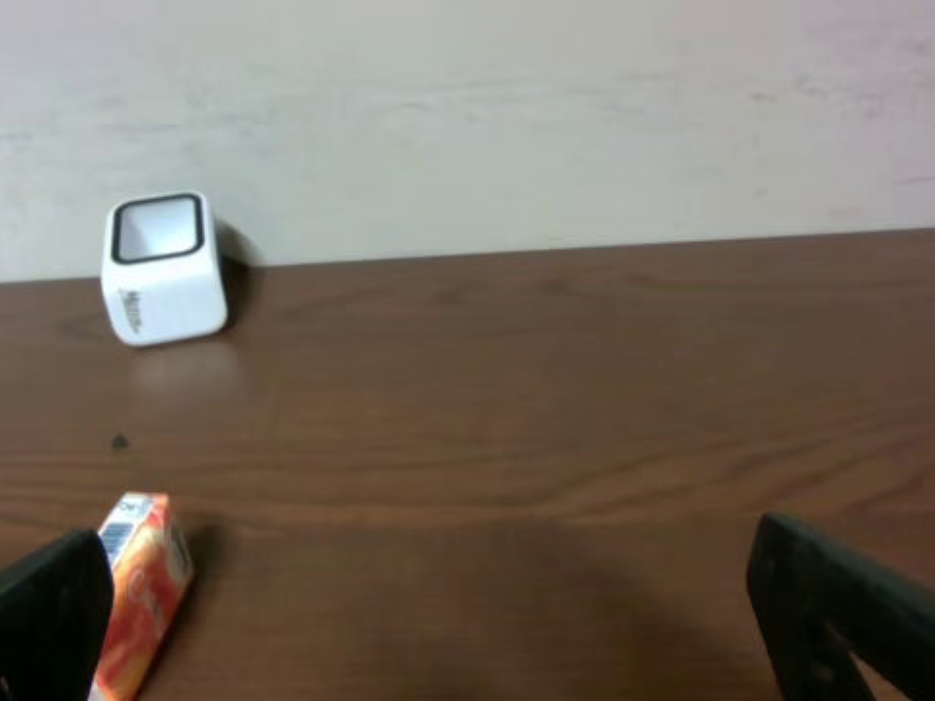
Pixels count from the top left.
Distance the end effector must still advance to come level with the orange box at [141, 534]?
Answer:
The forward distance from the fingertips along the gripper's axis to the orange box is 129 mm.
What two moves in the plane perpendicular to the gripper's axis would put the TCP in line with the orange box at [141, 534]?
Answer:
Aligning the claw with the orange box at [141, 534] in the gripper frame takes 114 mm left and 104 mm down.
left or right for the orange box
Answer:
The orange box is positioned to the gripper's left.
